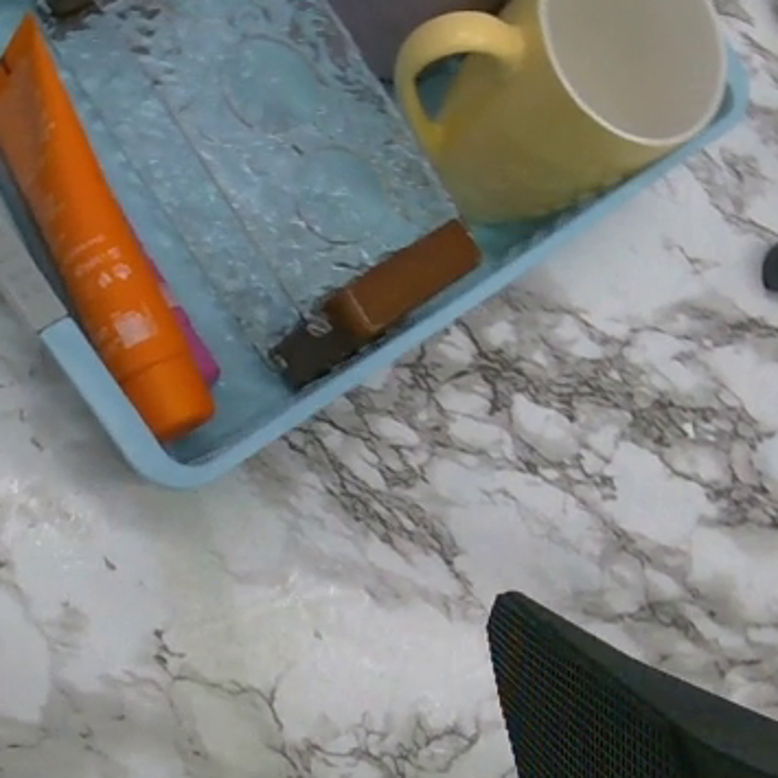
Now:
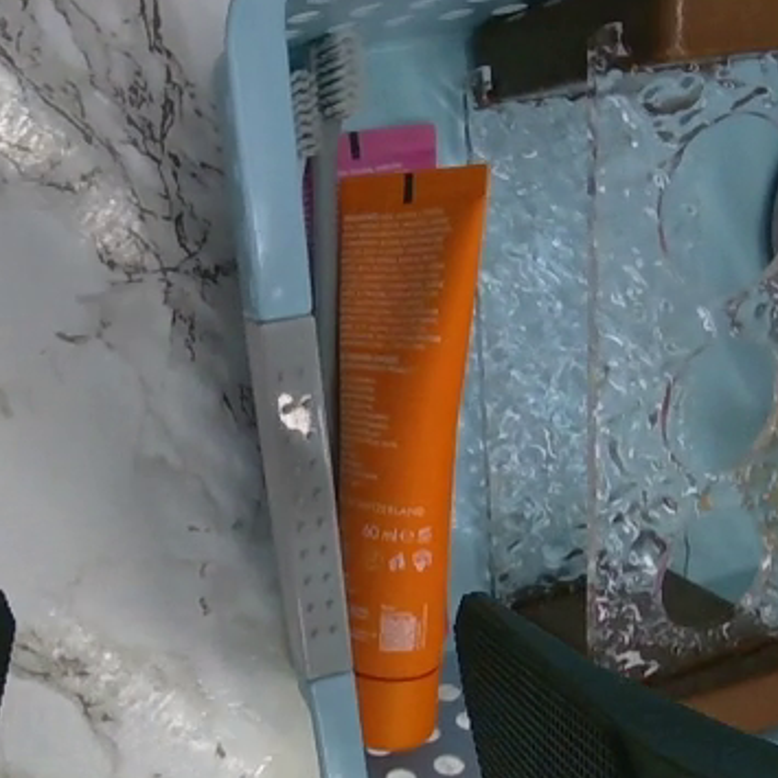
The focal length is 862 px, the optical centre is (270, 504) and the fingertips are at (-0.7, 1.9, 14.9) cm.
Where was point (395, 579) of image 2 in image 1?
[109, 292]
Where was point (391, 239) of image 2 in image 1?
[11, 101]
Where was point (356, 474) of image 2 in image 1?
[55, 245]
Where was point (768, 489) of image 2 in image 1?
[339, 127]
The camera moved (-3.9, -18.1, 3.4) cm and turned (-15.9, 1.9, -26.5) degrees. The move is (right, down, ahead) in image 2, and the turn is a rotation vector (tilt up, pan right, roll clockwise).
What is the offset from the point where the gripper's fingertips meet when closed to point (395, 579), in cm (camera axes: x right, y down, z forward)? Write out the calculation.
In image 1: (109, 292)
Lens distortion: small
With the camera's turn undone = (109, 292) rotated by (15.9, -1.9, 26.5) degrees = (244, -48)
Disparity in y = -48 - 579 = -627 px
Pixels from centre = -48 - 504 = -552 px
Depth = (focal length * move down - pixels from centre * move ahead) / disparity = (862 * (-18.1) - (-552) * 3.4) / (-627) = (-15602.2 - (-1876.8)) / (-627) = -13725.4 / (-627) = 21.9 cm
Right of the camera = (x - centre x) * depth / focal length = (395 - 270) * 21.9 / 862 = 3.2 cm
Down from the camera = (y - centre y) * depth / focal length = (579 - 504) * 21.9 / 862 = 1.9 cm
Offset = (right, down, depth) - fingertips = (3.2, 1.9, 21.9) - (-0.7, 1.9, 14.9) = (3.9, 0.0, 7.0) cm
Between the fingers? no
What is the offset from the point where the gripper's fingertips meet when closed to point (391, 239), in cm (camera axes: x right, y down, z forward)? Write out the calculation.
In image 1: (11, 101)
Lens distortion: small
With the camera's turn undone = (11, 101) rotated by (15.9, -1.9, 26.5) degrees = (238, -348)
Disparity in y = -348 - 239 = -587 px
Pixels from centre = -348 - 504 = -852 px
Depth = (focal length * move down - pixels from centre * move ahead) / disparity = (862 * (-18.1) - (-852) * 3.4) / (-587) = (-15602.2 - (-2896.8)) / (-587) = -12705.4 / (-587) = 21.6 cm
Right of the camera = (x - centre x) * depth / focal length = (391 - 270) * 21.6 / 862 = 3.0 cm
Down from the camera = (y - centre y) * depth / focal length = (239 - 504) * 21.6 / 862 = -6.6 cm
Offset = (right, down, depth) - fingertips = (3.0, -6.6, 21.6) - (-0.7, 1.9, 14.9) = (3.7, -8.5, 6.7) cm
Between the fingers? no
